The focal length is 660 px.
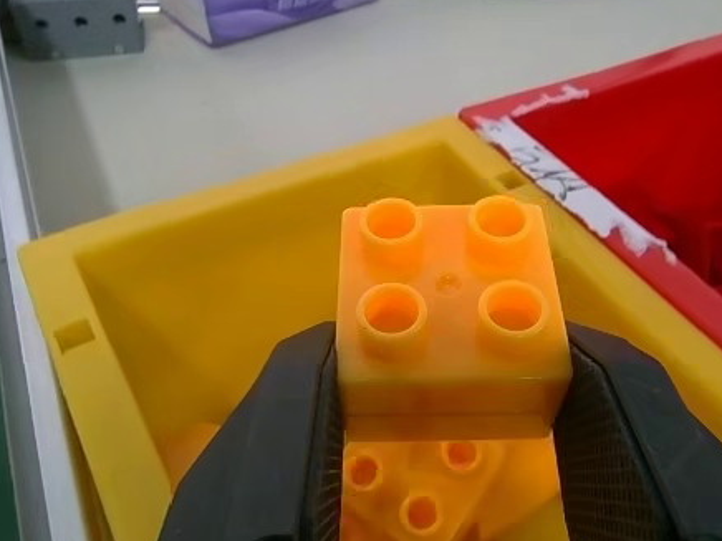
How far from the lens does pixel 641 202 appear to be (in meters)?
0.237

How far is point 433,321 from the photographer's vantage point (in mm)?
95

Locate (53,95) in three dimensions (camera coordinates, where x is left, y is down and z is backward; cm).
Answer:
(16.3, -9.4, -35.5)

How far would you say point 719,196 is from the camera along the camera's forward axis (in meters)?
0.244

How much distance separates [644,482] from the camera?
63 millimetres

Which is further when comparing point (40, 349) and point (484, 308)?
point (40, 349)

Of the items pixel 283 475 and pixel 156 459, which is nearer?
pixel 283 475

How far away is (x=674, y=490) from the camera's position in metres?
0.061

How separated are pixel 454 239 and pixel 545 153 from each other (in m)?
0.083

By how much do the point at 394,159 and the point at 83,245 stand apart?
82 mm

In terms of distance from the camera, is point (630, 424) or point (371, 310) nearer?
point (630, 424)

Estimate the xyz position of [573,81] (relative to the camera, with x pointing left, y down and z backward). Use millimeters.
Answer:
(-68, -60, -207)

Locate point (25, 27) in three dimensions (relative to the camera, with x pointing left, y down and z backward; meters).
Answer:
(0.185, -0.135, -0.369)

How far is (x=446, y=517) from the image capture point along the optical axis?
138 mm

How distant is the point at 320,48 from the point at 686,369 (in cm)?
31.7

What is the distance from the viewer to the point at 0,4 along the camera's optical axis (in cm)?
36.9

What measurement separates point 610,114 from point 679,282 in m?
0.090

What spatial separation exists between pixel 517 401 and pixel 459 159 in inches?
3.85

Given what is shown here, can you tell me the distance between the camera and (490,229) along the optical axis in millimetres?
106

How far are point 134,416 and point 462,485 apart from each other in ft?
0.227

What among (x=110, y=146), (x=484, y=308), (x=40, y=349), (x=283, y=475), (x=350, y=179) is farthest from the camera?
(x=110, y=146)

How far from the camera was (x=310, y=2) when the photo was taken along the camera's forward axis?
0.400 meters

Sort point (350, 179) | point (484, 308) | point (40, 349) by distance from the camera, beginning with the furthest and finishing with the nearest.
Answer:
point (350, 179), point (40, 349), point (484, 308)
